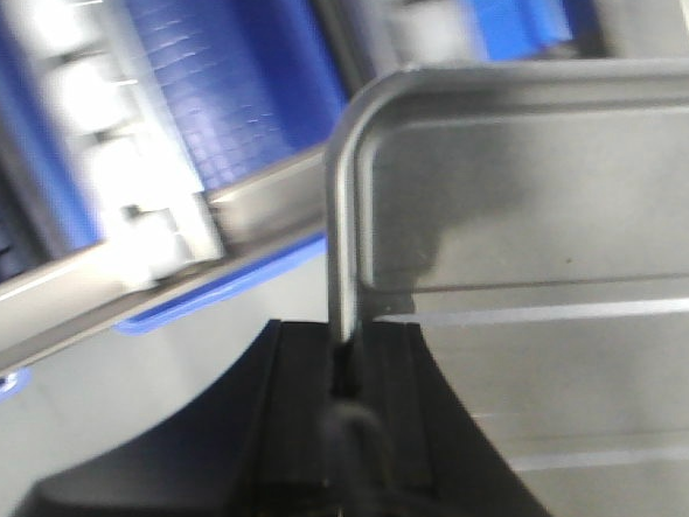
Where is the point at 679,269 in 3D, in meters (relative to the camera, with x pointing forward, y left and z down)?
(0.134, -0.076, 0.002)

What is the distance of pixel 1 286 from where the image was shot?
0.247 meters

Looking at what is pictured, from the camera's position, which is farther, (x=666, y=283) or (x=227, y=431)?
(x=666, y=283)

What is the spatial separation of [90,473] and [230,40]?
0.684 meters

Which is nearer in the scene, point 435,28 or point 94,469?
point 94,469

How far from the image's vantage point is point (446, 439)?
80 millimetres

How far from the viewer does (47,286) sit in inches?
9.78

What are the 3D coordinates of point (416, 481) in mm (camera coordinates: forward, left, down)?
(72, -9, 27)

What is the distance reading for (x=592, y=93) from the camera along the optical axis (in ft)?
0.373

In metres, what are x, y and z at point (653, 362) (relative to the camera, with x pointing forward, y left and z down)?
(0.146, -0.076, 0.026)

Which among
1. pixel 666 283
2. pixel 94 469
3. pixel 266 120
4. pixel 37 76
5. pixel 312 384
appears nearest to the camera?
pixel 94 469

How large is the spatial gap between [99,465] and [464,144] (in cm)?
8.6

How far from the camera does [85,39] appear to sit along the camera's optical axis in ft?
0.794

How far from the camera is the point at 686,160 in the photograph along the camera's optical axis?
124mm

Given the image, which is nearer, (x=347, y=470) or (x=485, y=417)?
(x=347, y=470)

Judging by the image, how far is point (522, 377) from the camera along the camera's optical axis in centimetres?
14.4

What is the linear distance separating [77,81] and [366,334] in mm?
203

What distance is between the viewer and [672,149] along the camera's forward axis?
4.84 inches

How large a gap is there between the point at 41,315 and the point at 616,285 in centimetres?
22.9

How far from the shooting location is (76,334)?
25.5cm

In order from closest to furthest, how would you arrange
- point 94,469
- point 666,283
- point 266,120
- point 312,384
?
point 94,469 → point 312,384 → point 666,283 → point 266,120

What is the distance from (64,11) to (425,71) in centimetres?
20.1

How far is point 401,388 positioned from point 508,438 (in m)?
0.074
